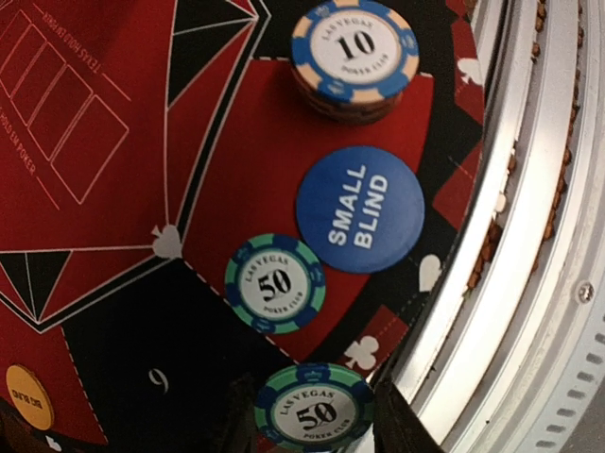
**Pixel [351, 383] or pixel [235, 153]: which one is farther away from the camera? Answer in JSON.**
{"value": "pixel [235, 153]"}

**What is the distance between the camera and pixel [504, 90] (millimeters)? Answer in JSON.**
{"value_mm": 118}

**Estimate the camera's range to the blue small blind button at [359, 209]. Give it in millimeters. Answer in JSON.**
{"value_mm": 117}

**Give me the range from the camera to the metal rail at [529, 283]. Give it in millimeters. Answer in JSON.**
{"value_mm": 124}

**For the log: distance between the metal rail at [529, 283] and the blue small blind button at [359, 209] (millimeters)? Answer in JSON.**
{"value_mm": 91}

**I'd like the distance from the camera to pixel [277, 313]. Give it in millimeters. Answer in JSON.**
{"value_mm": 121}

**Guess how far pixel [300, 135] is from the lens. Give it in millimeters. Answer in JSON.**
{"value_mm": 121}

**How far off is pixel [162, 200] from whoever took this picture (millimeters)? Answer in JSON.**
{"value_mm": 125}

